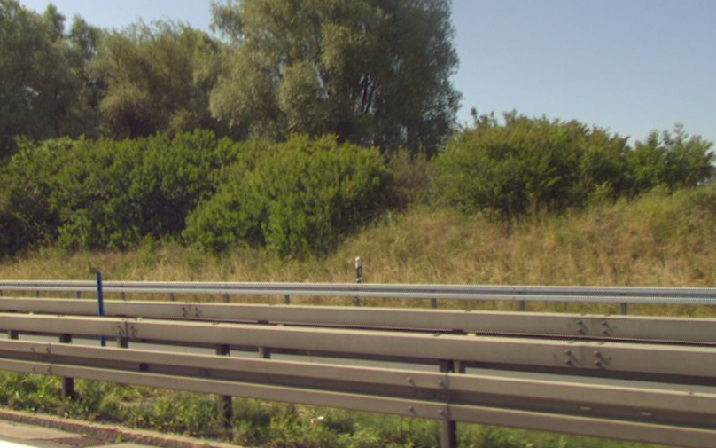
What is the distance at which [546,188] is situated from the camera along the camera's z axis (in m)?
27.3

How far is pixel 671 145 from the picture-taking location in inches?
1117

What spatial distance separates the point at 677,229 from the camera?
952 inches

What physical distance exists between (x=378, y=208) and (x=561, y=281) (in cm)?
881

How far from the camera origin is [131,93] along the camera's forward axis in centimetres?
5703

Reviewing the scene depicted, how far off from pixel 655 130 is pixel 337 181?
31.0 ft

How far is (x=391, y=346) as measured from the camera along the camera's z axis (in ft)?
21.5

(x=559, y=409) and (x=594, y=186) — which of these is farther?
(x=594, y=186)

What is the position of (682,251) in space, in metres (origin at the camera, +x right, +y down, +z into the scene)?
(7.68, 0.68, 23.79)

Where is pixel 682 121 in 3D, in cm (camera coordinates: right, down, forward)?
(901, -279, 2807)

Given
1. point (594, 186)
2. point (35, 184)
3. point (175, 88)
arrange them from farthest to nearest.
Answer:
point (175, 88) → point (35, 184) → point (594, 186)

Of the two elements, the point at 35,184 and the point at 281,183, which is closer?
the point at 281,183

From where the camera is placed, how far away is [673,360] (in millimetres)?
5744

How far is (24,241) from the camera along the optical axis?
37.7 metres

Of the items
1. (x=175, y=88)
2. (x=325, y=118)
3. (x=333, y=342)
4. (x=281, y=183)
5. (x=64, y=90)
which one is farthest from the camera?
(x=175, y=88)

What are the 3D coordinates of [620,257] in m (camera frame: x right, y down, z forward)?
(6.43, 0.86, 24.40)

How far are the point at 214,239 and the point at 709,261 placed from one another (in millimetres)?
15643

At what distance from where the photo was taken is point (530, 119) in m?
29.8

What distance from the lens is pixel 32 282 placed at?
111ft

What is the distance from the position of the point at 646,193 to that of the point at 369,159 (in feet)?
30.8

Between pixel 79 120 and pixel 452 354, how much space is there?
5395 centimetres

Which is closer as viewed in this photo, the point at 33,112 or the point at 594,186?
the point at 594,186

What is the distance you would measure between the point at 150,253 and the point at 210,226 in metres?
2.73
